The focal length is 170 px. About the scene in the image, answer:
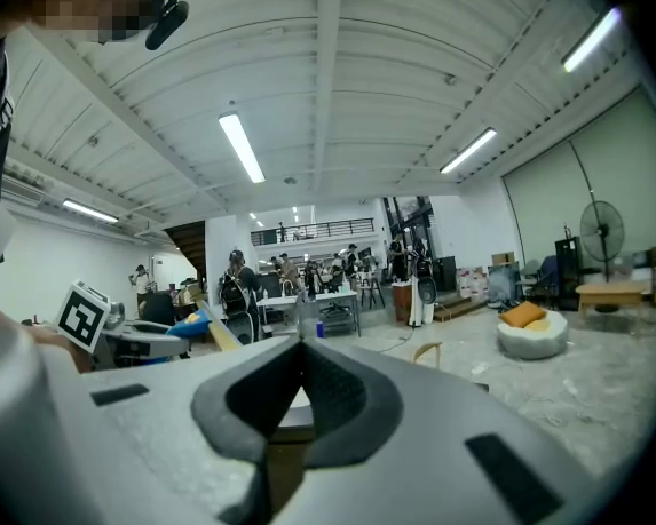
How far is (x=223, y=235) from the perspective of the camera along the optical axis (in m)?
3.20

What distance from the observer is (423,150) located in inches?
93.92

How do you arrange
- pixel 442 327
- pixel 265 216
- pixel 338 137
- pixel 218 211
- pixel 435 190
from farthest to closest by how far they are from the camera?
pixel 265 216 → pixel 435 190 → pixel 218 211 → pixel 442 327 → pixel 338 137

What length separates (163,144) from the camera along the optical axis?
118.1 centimetres

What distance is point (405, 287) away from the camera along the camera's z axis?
3.13m

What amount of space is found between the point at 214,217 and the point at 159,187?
1.34m

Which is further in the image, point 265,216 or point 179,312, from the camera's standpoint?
point 265,216

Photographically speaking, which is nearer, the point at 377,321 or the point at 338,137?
the point at 338,137

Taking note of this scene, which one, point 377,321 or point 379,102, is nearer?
point 379,102

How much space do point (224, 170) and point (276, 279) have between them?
7.154 ft

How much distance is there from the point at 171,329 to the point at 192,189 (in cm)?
291.4

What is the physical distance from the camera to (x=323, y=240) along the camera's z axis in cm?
499.3

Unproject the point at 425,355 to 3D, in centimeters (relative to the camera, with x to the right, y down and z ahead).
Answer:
(122.3, 114.4, 190.5)

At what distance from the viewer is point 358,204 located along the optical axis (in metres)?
5.43

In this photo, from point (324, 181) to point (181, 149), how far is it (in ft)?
7.83

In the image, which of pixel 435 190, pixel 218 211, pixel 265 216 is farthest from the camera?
pixel 265 216

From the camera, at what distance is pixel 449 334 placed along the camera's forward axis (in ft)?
7.41

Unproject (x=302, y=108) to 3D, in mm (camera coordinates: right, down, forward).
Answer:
(-218, -1612, 1407)

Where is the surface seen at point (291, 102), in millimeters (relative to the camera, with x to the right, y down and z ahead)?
(-320, -1606, 1307)

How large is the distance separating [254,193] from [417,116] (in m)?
2.96

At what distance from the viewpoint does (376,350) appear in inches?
89.92

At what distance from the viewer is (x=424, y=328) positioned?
2702 millimetres

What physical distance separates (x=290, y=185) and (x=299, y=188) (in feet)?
0.71
